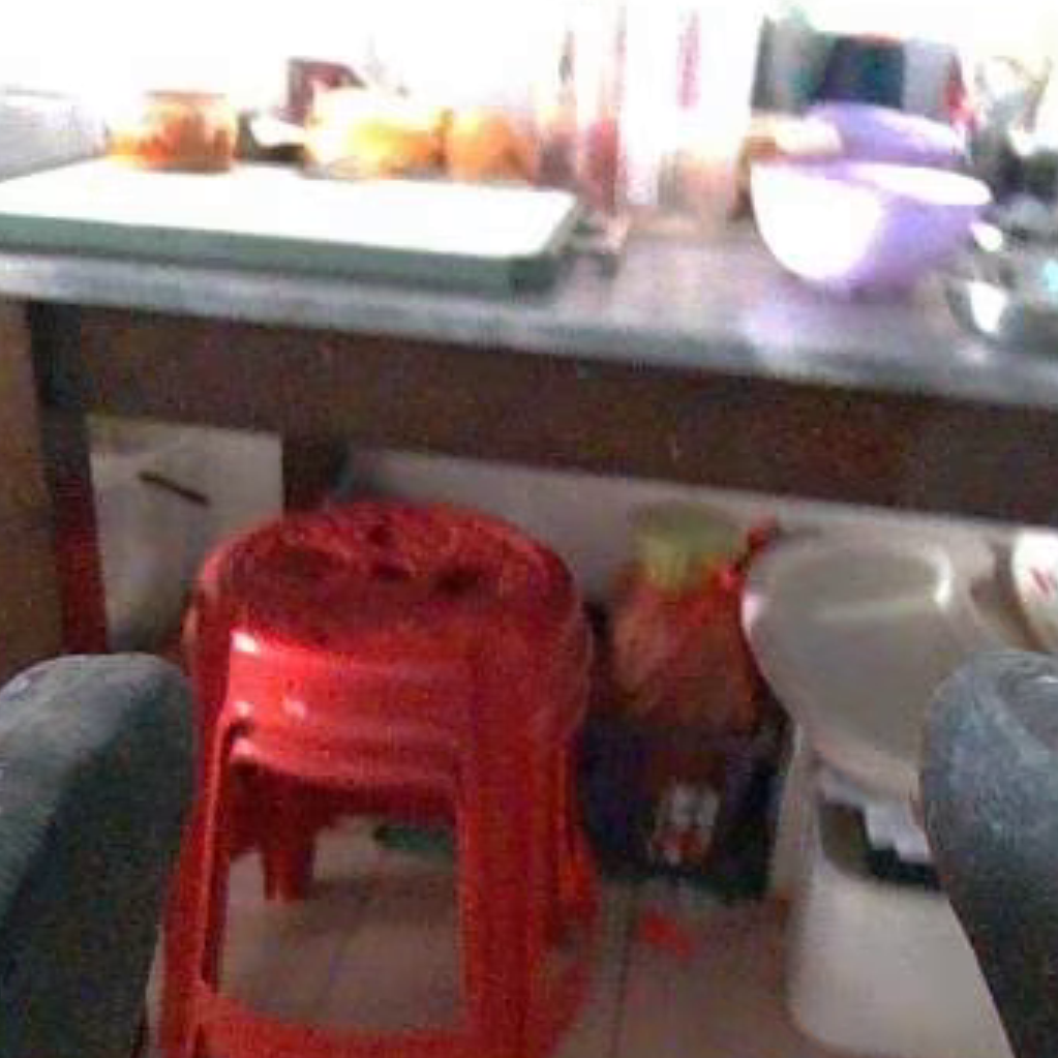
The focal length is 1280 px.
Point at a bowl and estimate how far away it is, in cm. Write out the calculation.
Location: (854, 224)
Edge pixels: (758, 228), (969, 228)
Span in pixels = 969 − 758 = 211 px
True span ≈ 11.4 cm
Depth = focal length × true span / span in pixels = 1280 × 11.4 / 211 = 69.2 cm
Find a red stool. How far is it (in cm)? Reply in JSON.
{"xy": [386, 653], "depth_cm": 82.9}
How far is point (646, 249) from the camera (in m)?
0.780
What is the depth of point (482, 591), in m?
0.913
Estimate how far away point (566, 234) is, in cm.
74.9
